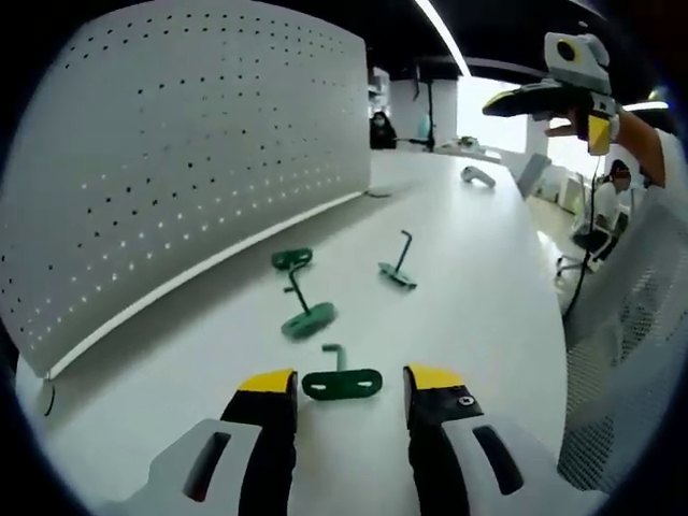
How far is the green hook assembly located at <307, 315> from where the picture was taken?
17.3 cm.
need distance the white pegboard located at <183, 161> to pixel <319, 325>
22.4 cm.
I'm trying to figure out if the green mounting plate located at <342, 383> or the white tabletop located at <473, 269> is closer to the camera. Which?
The green mounting plate.
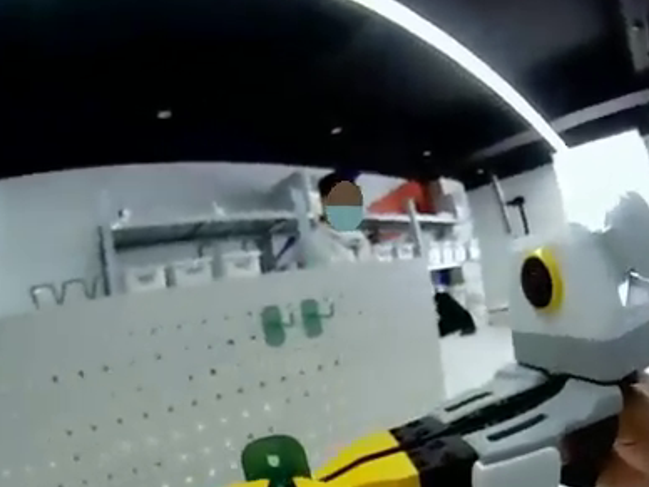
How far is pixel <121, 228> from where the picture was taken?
201.2 cm.
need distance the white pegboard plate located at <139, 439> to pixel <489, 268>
520.0 cm.
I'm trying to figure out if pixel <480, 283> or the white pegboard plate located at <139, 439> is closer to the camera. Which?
The white pegboard plate located at <139, 439>.
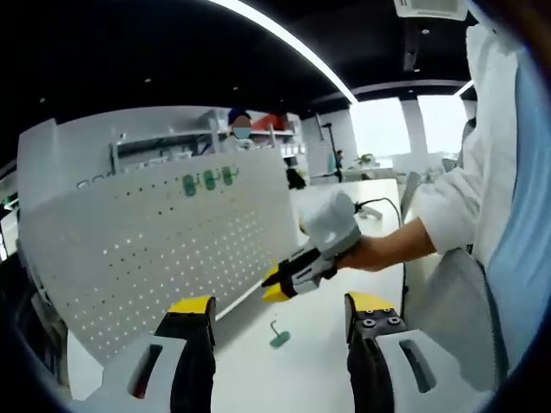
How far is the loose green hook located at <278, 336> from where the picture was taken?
29.9 cm.
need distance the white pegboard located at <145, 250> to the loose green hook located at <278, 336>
30.2 cm.
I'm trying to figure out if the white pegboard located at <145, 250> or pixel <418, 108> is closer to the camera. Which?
The white pegboard located at <145, 250>.
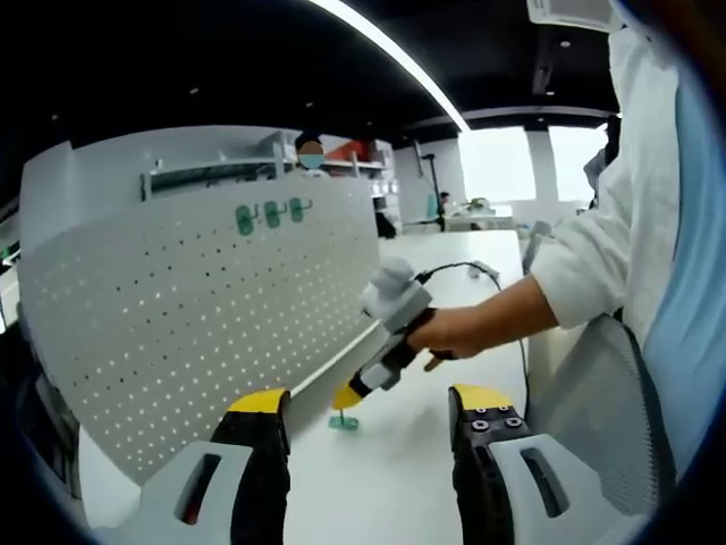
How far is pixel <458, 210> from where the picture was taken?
342.3 cm.
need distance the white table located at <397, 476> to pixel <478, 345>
19.0 cm.
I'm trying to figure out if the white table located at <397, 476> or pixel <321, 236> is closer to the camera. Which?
The white table located at <397, 476>.
